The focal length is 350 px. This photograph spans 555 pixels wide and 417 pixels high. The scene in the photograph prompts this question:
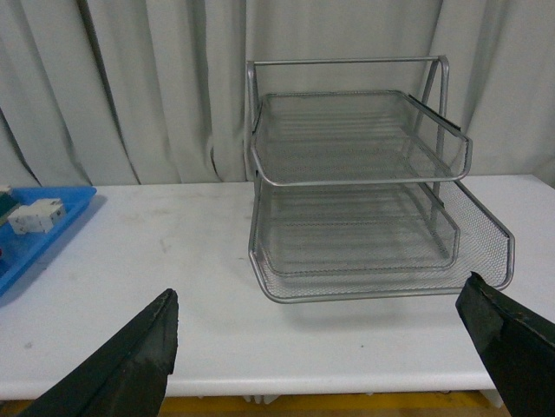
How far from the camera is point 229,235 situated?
1.925 ft

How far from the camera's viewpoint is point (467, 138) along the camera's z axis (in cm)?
40.7

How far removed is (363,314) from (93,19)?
24.33 inches

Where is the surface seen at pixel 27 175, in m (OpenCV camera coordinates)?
(-0.541, -0.081, 0.739)

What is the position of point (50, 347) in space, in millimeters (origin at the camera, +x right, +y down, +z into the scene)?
(-269, 159, 405)

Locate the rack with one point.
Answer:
(364, 174)

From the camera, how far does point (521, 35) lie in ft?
1.878

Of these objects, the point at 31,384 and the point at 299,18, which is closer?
the point at 31,384

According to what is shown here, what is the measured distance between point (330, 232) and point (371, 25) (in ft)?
1.200

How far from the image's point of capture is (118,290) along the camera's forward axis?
481 millimetres

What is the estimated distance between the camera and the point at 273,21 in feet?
1.918

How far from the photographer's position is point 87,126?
66.6 centimetres

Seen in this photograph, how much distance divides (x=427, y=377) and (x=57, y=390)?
384 mm

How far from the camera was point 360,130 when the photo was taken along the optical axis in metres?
0.713

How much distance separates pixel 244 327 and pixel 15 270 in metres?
0.341

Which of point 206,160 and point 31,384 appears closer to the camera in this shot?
point 31,384

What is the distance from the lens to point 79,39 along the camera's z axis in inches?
22.77

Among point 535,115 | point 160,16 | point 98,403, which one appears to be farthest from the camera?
point 535,115
